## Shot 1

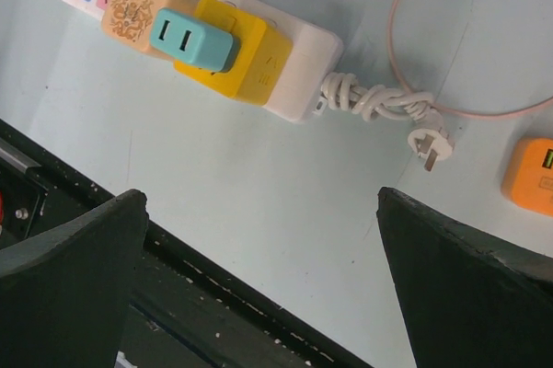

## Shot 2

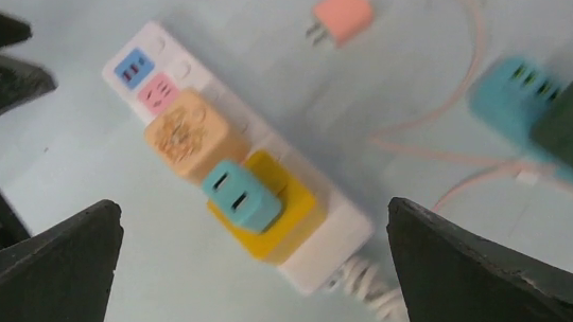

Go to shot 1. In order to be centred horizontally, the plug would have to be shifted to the left.
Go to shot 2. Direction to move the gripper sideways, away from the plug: right.
